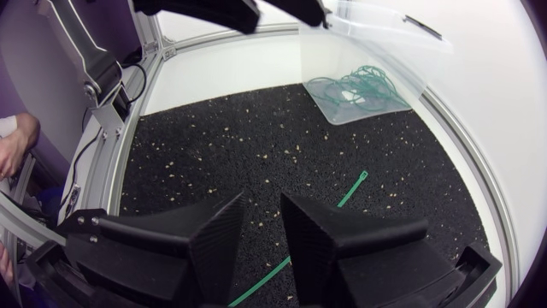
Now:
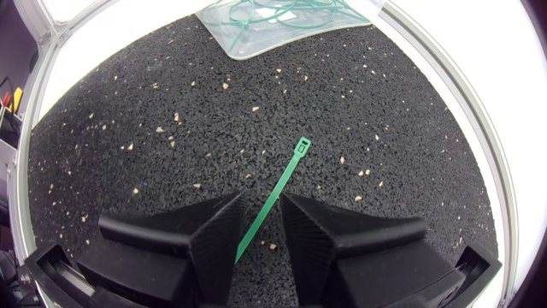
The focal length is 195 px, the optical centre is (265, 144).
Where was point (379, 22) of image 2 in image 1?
[418, 107]
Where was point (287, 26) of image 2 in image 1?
[360, 107]
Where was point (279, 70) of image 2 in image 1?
[354, 135]
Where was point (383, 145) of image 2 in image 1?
[405, 183]
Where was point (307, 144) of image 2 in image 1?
[366, 174]
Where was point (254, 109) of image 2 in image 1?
[340, 153]
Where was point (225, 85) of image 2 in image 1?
[325, 137]
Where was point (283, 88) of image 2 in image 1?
[356, 145]
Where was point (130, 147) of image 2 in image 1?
[264, 156]
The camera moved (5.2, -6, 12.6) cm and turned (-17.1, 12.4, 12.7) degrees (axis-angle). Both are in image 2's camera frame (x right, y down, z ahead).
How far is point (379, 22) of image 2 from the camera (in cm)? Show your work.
Match in image 1: (418, 107)
Lens distortion: too large to triangulate
Depth by eye ≈ 25.6 cm
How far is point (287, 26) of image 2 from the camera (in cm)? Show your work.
Match in image 1: (360, 107)
Lens distortion: too large to triangulate
Depth by eye ≈ 19.3 cm
